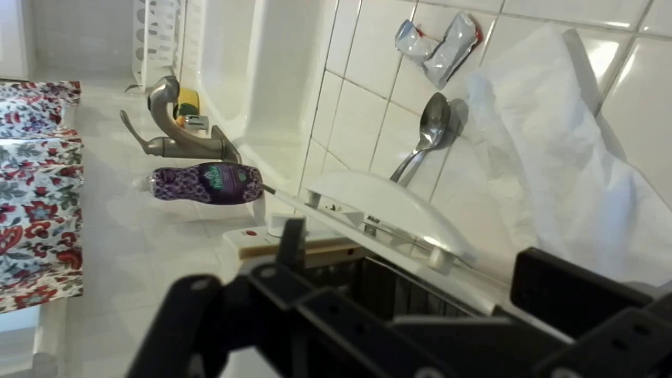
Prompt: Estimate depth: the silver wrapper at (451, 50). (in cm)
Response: 37.7

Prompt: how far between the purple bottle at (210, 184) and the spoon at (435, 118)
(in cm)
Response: 52.0

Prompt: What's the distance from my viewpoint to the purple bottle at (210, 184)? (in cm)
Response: 76.6

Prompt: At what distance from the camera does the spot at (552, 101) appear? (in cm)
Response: 28.4

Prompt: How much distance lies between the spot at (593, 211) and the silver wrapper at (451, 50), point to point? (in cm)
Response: 19.9

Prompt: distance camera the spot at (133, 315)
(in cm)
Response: 54.3

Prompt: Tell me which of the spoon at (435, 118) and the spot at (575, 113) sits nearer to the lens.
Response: spot at (575, 113)

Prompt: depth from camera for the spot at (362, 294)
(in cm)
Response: 34.5

